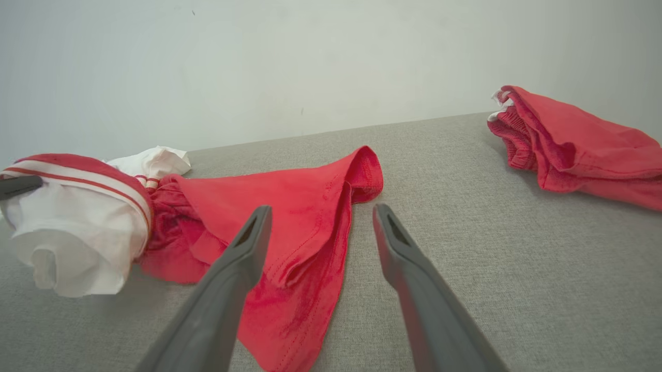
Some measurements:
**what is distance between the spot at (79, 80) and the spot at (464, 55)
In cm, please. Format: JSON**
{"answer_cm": 93.7}

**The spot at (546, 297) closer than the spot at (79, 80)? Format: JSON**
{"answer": true}

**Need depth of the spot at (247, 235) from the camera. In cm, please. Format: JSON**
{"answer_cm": 9.4}

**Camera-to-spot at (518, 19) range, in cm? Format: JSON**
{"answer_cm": 48.2}

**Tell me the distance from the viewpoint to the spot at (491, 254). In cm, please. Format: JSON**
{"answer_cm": 18.9}

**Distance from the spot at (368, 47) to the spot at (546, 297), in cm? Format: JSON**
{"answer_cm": 55.0}

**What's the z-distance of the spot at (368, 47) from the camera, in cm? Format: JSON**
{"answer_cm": 53.2}

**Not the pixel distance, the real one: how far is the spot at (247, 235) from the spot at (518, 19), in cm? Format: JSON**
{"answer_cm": 68.5}

